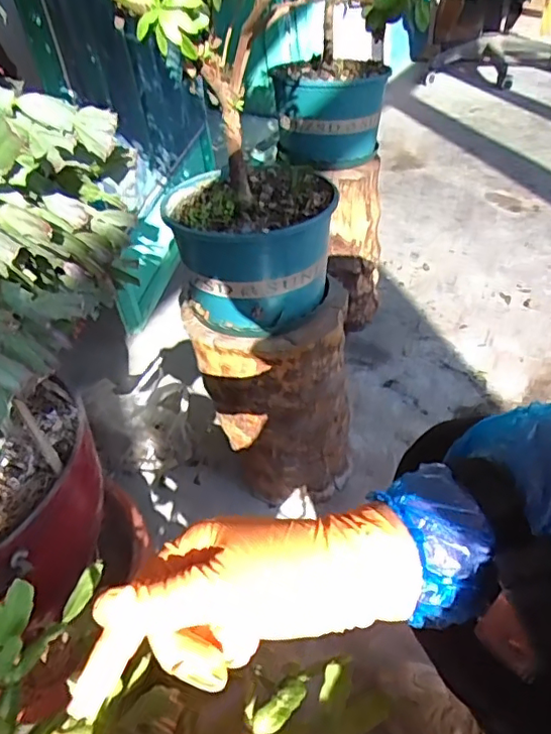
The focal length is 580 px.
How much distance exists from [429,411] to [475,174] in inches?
39.38

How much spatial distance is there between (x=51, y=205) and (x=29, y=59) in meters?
0.536

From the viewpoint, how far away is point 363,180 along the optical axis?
100.1 centimetres

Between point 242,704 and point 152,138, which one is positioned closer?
point 242,704

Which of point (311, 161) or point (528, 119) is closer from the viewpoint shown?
point (311, 161)

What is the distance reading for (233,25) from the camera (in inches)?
22.93

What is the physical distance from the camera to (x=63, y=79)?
0.882 m

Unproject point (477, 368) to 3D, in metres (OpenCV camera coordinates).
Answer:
(0.376, 0.003, 1.074)

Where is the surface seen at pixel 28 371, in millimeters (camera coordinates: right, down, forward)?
(-172, 3, 403)

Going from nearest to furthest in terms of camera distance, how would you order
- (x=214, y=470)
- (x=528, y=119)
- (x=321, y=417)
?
(x=321, y=417)
(x=214, y=470)
(x=528, y=119)

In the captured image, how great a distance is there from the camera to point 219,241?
2.016 ft

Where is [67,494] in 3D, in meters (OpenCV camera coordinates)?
(-0.227, 0.139, 0.630)

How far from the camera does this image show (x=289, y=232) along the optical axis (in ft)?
2.031

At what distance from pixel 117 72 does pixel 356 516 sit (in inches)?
40.57

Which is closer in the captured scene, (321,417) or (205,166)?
(321,417)

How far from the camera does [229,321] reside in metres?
0.690

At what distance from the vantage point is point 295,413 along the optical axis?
77.0 centimetres

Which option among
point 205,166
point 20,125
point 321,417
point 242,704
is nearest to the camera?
point 242,704

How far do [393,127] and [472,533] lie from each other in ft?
6.586

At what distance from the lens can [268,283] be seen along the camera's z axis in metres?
0.652

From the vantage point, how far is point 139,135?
114.1cm

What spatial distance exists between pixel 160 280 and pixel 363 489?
0.679 meters

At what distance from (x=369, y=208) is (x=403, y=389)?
0.332 metres
